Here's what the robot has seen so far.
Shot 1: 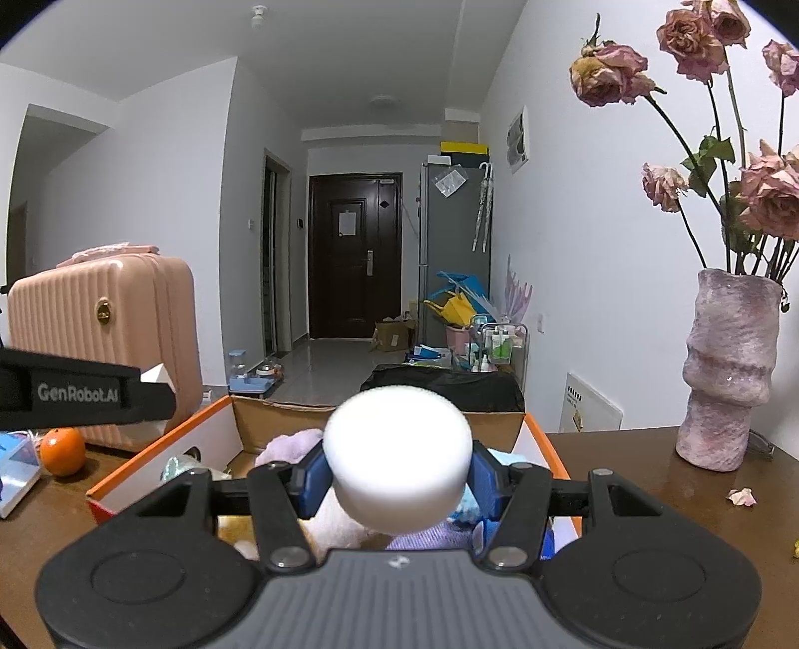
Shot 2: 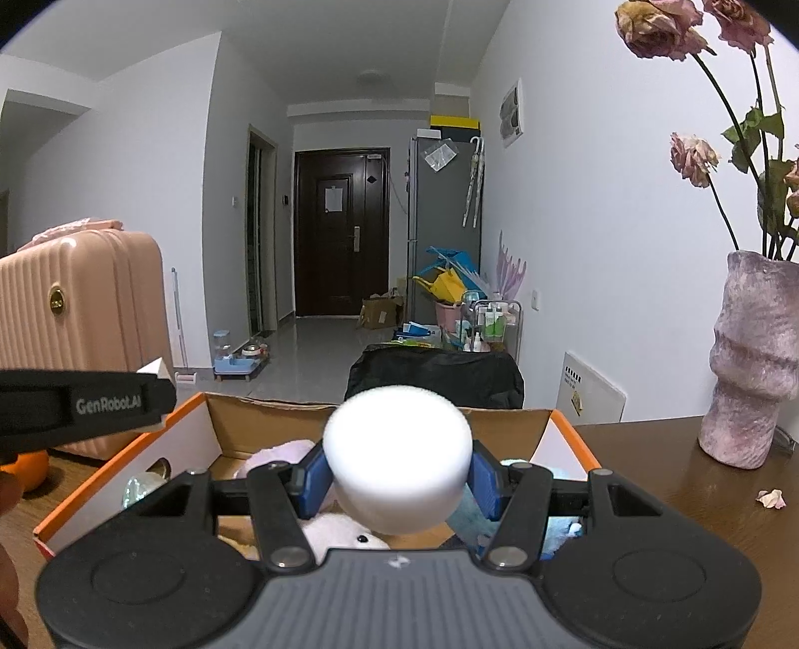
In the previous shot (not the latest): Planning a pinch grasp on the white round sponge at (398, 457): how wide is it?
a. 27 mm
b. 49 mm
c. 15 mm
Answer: b.
